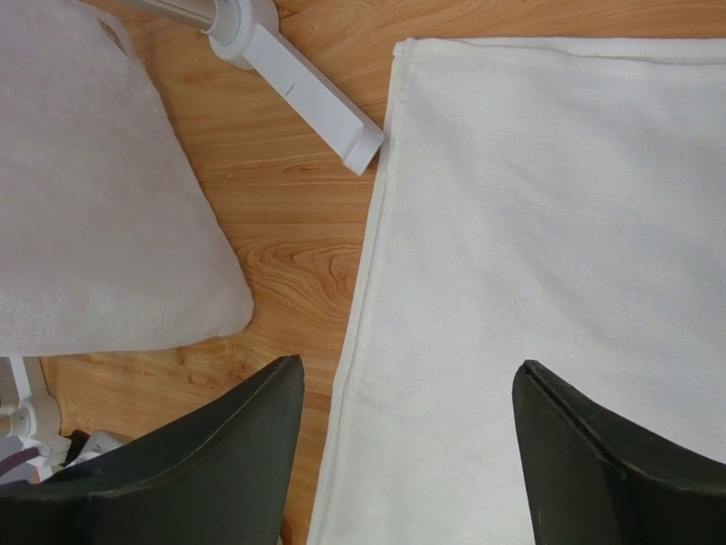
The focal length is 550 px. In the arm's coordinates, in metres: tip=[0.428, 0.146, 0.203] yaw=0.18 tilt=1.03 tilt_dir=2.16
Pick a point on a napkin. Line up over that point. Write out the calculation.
Napkin: at (688, 243)
Going straight down, the gripper lands at: (594, 341)
Gap right in the picture ≈ 0.048 m
Gap up in the picture ≈ 0.050 m
Picture right, in the arm's axes = (cos(yaw), sin(yaw)) = (cos(0.18), sin(0.18)) = (0.984, 0.179)
Picture up, in the arm's axes = (-sin(yaw), cos(yaw)) = (-0.179, 0.984)
Move = gap right × picture right + gap up × picture up = 0.048 × (0.984, 0.179) + 0.050 × (-0.179, 0.984) = (0.038, 0.058) m
New position = tip + move = (0.428, 0.146) + (0.038, 0.058) = (0.466, 0.204) m
Distance to move = √(0.038² + 0.058²) = 0.069 m
Lined up already (within 0.02 m)? 0.069 ≥ 0.02, so no
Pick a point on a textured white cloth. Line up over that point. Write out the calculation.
Textured white cloth: at (24, 192)
Going straight down, the gripper lands at: (594, 341)
Gap right in the picture ≈ -0.328 m
Gap up in the picture ≈ 0.099 m
Picture right, in the arm's axes = (cos(yaw), sin(yaw)) = (cos(0.18), sin(0.18)) = (0.984, 0.179)
Picture up, in the arm's axes = (-sin(yaw), cos(yaw)) = (-0.179, 0.984)
Move = gap right × picture right + gap up × picture up = -0.328 × (0.984, 0.179) + 0.099 × (-0.179, 0.984) = (-0.340, 0.039) m
New position = tip + move = (0.428, 0.146) + (-0.340, 0.039) = (0.088, 0.185) m
Distance to move = √((-0.340)² + 0.039²) = 0.342 m
Lined up already (within 0.02 m)? 0.342 ≥ 0.02, so no
